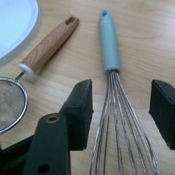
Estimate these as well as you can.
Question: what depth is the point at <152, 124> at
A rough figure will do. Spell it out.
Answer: Seventeen centimetres

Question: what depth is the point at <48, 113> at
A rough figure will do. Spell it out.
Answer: Twenty centimetres

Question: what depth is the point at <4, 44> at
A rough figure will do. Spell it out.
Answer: Twenty-five centimetres

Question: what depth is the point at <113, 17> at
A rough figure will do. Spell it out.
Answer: Twenty-six centimetres

